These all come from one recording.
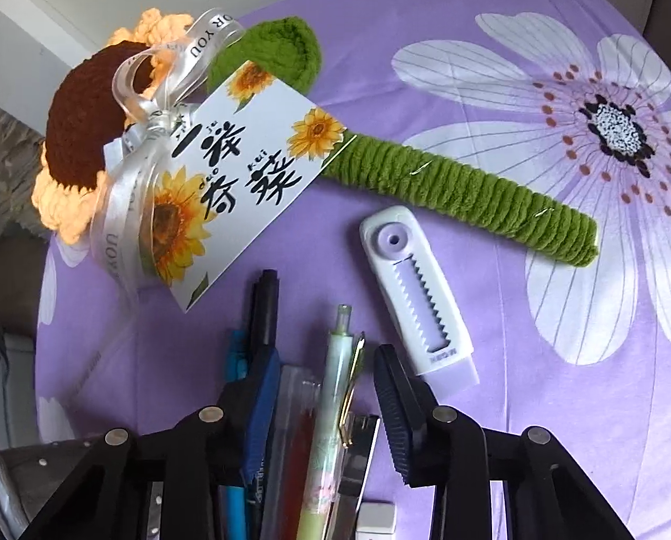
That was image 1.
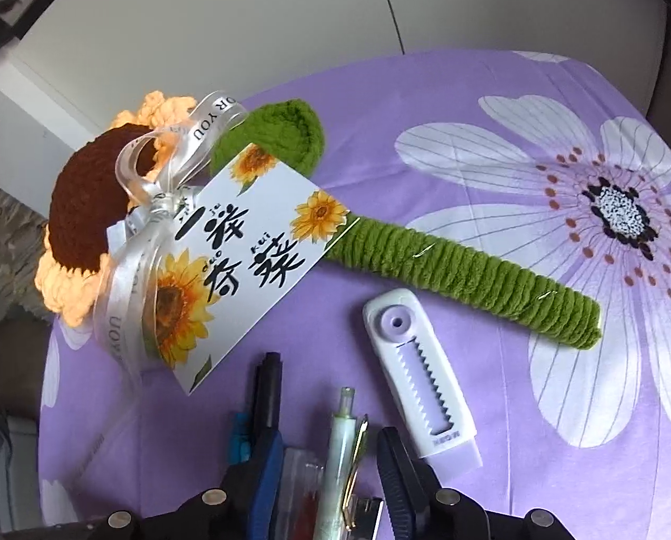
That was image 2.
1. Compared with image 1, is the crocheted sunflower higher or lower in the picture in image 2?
lower
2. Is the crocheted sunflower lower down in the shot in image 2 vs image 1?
yes
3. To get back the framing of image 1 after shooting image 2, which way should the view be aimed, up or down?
down
